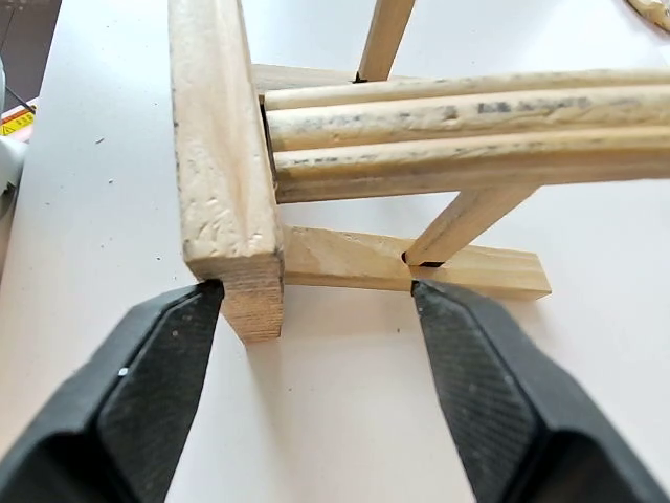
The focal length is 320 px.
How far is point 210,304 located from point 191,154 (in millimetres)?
41

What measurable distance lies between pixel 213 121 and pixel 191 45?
3.0cm

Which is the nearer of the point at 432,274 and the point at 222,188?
the point at 222,188

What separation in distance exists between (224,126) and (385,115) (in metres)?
0.05

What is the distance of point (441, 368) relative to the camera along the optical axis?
0.271ft

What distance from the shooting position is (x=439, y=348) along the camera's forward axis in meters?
0.08

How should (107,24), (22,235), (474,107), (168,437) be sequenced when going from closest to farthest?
(168,437) < (474,107) < (22,235) < (107,24)

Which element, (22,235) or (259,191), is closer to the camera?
(259,191)

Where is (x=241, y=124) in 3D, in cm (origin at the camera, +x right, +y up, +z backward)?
(-2.5, 4.1, -8.9)

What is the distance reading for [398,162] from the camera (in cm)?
8.7

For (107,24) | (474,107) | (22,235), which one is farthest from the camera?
(107,24)

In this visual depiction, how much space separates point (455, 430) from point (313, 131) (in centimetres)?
8.8

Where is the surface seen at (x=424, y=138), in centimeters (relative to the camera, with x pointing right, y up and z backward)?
(2.6, 3.6, -8.8)

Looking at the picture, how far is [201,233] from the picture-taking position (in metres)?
0.08

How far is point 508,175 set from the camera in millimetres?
90

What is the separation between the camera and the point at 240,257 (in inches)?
3.12

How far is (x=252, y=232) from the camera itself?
0.08 meters

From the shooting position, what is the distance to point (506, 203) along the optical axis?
0.398 feet

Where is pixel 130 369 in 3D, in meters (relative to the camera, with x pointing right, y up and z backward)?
(-0.036, -0.018, -0.058)

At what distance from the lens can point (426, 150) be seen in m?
0.09

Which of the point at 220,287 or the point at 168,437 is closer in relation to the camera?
the point at 168,437

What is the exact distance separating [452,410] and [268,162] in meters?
0.08

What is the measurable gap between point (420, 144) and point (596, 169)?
0.05m
